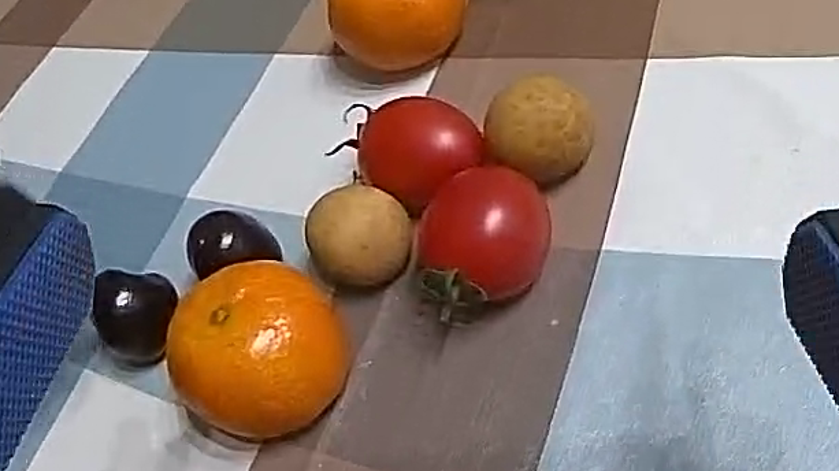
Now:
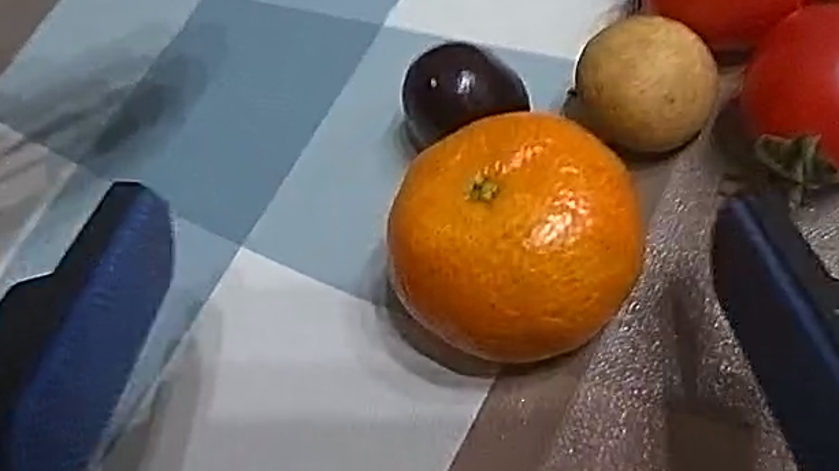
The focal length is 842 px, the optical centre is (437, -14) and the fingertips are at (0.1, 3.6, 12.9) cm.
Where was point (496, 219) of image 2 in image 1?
[224, 334]
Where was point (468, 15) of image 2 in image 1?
[246, 186]
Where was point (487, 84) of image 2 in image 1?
[244, 240]
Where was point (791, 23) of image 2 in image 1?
[452, 185]
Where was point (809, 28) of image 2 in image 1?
[464, 187]
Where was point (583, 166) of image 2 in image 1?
[286, 296]
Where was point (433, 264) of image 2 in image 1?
[188, 368]
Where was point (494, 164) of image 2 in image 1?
[226, 297]
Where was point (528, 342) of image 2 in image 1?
[261, 421]
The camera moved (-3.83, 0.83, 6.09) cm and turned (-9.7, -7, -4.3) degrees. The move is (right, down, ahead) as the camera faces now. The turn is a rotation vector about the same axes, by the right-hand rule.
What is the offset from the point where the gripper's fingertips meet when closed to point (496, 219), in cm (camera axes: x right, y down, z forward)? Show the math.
Match in image 1: (224, 334)
Lens distortion: too large to triangulate
Depth by eye ≈ 12.1 cm
Right of the camera ≈ 0.9 cm
Down from the camera ≈ 3.5 cm
Offset = (right, down, depth) − fingertips = (0.9, 3.5, 12.1) − (0.1, 3.6, 12.9) = (0.8, -0.1, -0.8) cm
Is that point where the fingertips would close? yes
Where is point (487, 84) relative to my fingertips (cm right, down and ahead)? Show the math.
Match in image 1: (244, 240)
Lens distortion: too large to triangulate
Depth by eye ≈ 16.3 cm
Right of the camera = (x − centre x) × depth / focal length = (487 − 437) × 16.3 / 842 = 1.0 cm
Down from the camera = (y − centre y) × depth / focal length = (84 − (-14)) × 16.3 / 842 = 1.9 cm
Offset = (right, down, depth) − fingertips = (1.0, 1.9, 16.3) − (0.1, 3.6, 12.9) = (0.9, -1.7, 3.4) cm
Is that point where the fingertips would close? no
